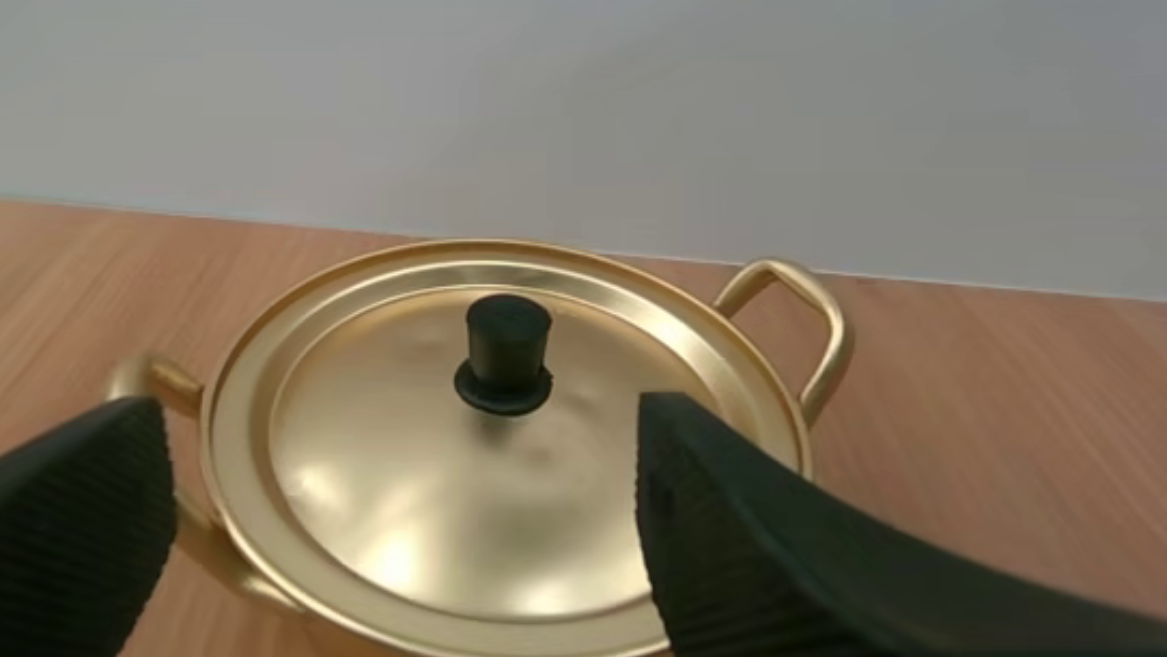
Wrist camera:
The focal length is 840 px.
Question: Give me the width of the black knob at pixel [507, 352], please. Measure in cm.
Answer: ~2.0 cm

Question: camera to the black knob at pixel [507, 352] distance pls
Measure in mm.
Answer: ~219 mm

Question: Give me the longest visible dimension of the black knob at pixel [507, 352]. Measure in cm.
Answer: ~3.2 cm

